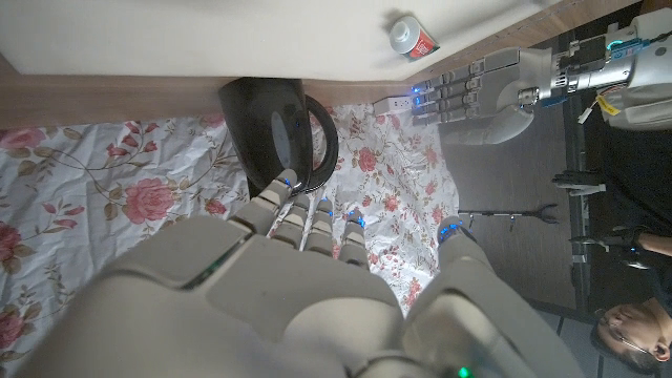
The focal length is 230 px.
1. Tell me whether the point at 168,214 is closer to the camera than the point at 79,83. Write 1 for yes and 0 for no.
0
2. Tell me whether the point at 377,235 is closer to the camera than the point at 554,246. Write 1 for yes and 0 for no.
1
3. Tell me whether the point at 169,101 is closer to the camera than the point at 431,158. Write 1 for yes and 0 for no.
1
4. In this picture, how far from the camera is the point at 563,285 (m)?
Looks like 1.673 m.
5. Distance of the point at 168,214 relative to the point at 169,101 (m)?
Roughly 0.219 m.
